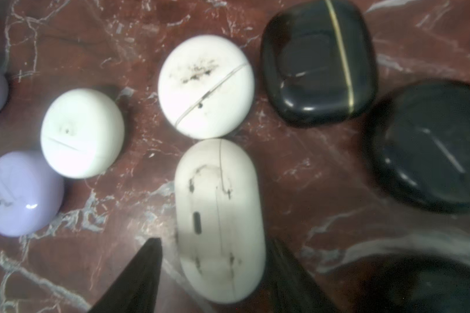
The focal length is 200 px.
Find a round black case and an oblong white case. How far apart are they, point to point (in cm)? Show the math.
Round black case: at (433, 145), depth ~ 7.1 cm
Oblong white case: at (219, 205), depth ~ 8.2 cm
Gap in the image plane ~ 8.1 cm
Depth gap = 8.2 - 7.1 = 1.1 cm
Total distance = sqrt(gap in the image plane**2 + depth gap**2) = sqrt(8.1**2 + 1.1**2) = 8.2 cm
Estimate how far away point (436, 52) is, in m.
0.091
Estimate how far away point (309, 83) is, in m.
0.081
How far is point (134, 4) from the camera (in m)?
0.133
